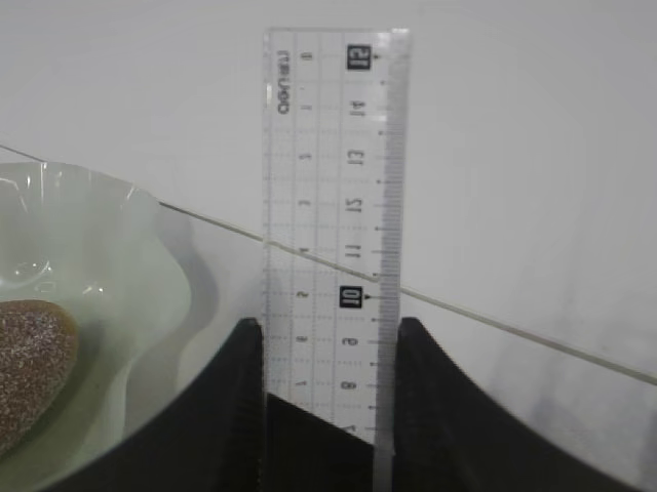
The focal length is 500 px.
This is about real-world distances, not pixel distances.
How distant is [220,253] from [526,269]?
0.596ft

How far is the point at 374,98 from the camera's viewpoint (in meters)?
0.104

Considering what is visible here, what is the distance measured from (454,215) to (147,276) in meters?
0.187

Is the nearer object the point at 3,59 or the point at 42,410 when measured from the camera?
the point at 42,410

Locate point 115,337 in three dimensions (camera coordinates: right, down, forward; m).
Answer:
(-0.113, 0.059, 0.267)

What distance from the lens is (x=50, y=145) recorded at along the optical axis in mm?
395

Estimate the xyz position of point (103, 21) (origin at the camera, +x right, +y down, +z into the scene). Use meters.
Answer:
(-0.241, -0.219, 0.540)

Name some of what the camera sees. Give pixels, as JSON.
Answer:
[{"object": "clear ruler", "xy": [334, 235]}]

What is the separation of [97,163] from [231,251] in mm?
144

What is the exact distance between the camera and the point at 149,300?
9.83 inches

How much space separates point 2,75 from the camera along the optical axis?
0.474 m

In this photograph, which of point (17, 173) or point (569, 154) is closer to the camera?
point (17, 173)

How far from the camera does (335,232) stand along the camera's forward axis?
0.108 metres

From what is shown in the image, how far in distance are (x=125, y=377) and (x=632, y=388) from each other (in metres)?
0.225

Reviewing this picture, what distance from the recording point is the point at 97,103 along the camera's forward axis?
1.417 ft

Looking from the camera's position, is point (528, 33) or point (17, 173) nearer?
point (17, 173)

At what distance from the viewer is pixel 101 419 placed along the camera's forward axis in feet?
0.778

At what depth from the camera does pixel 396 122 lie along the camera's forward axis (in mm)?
105
